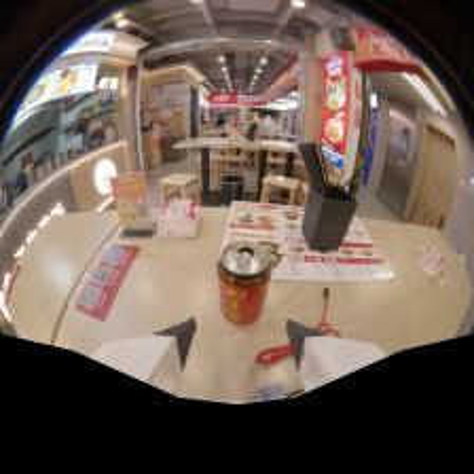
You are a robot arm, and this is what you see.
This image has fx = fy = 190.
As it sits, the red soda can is 11 cm tall.
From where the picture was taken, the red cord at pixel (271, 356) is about 19 cm away.
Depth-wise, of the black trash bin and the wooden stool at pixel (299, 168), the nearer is the black trash bin.
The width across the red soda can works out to 5 cm.
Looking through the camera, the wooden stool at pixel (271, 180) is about 157 cm away.
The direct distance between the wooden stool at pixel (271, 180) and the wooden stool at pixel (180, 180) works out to 84 cm.
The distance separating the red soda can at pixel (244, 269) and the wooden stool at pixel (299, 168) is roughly 267 cm.
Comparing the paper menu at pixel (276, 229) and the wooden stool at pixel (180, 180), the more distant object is the wooden stool.
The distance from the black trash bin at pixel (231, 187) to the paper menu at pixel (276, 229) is 155 cm.
